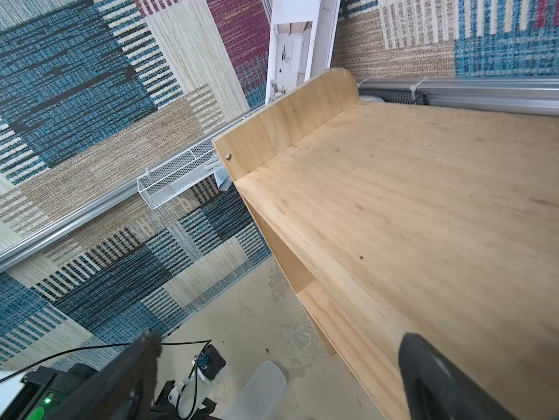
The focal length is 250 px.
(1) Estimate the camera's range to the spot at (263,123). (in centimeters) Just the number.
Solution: 29.7
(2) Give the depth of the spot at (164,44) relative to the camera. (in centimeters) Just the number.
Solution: 56.5
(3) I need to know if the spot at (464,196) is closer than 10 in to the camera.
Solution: yes
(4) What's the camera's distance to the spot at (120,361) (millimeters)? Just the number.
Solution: 79
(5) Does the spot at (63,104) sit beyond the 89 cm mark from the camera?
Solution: no
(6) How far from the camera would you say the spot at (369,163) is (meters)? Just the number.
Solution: 0.229
